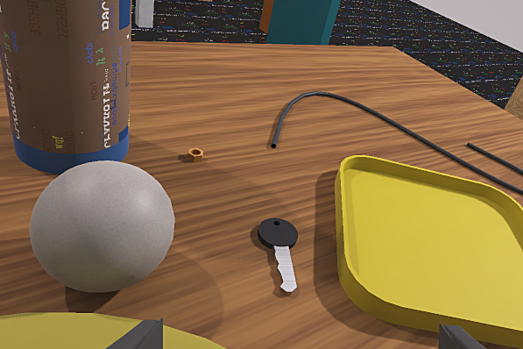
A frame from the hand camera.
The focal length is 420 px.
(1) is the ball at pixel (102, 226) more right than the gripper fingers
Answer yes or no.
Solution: no
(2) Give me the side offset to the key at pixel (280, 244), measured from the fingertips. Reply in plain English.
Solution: The side offset from the fingertips to the key at pixel (280, 244) works out to 1.2cm to the left.
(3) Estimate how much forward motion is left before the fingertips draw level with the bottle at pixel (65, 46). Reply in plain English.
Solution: The forward distance from the fingertips along the approach axis to the bottle at pixel (65, 46) is 7.0cm.
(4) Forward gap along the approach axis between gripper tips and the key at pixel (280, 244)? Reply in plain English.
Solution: The remaining forward travel before the fingers are even with the key at pixel (280, 244) is 9.5cm.
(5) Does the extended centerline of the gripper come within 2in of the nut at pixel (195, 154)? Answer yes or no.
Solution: no
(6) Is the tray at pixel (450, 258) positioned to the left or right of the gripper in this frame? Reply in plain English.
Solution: Relative to the gripper, the tray at pixel (450, 258) is on the right.
